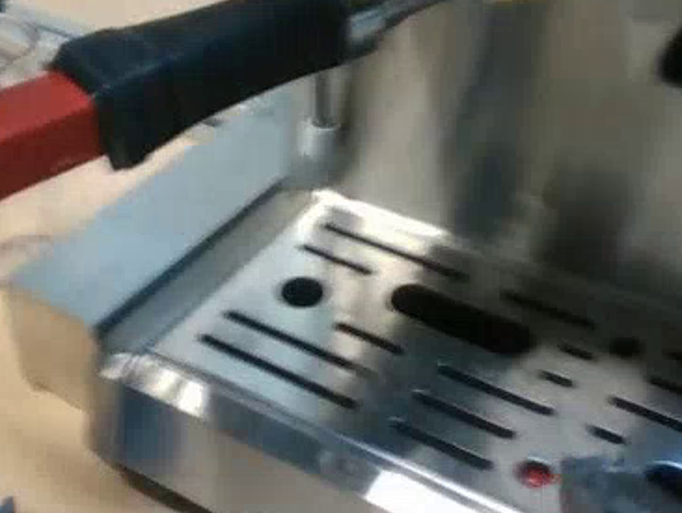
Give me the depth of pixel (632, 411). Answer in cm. Approx. 37.4cm.
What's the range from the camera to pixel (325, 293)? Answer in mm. Approx. 425mm.
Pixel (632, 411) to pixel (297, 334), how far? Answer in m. Approx. 0.115m.
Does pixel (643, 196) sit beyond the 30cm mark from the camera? Yes.
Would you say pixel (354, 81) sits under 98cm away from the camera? Yes.
